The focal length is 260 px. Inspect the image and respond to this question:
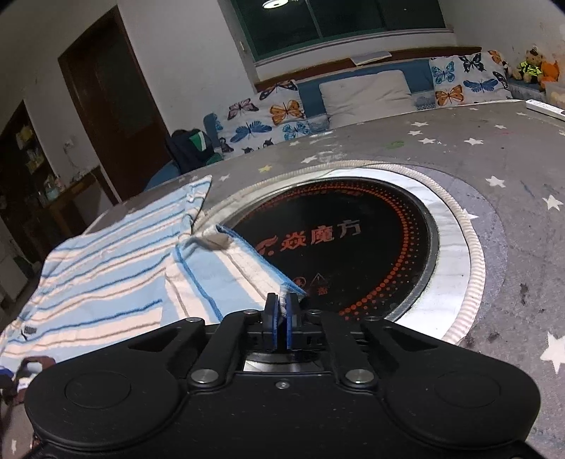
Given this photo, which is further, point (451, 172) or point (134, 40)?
point (134, 40)

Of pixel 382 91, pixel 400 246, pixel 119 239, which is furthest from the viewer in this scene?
pixel 382 91

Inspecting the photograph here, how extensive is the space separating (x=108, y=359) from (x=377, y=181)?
0.938ft

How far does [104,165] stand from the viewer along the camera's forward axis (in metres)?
2.14

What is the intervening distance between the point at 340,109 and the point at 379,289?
1635 millimetres

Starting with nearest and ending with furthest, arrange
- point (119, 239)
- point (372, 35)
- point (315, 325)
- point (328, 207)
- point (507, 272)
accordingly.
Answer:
point (315, 325), point (507, 272), point (328, 207), point (119, 239), point (372, 35)

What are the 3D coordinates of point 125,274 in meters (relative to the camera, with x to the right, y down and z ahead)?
(-0.188, 0.047, 0.272)

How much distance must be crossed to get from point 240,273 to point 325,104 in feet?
5.55

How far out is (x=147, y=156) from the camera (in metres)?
2.36

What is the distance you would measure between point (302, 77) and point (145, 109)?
59.27 inches

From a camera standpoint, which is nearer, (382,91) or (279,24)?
(382,91)

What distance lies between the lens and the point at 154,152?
233.1 cm

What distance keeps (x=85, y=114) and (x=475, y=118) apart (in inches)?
113.54

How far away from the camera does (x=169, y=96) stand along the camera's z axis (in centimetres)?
180.3

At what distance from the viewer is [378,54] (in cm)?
162.4

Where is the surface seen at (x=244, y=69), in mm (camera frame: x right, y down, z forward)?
(-287, -1242, 1692)

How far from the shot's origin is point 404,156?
0.30 m

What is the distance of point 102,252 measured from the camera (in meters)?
0.36

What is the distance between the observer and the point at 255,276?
201mm

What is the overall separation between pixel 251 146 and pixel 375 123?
4.147ft

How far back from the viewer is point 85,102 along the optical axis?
5.938 ft

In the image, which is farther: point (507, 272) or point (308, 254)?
point (308, 254)

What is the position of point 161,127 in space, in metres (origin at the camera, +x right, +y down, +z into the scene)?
(-1.037, -0.915, 1.947)
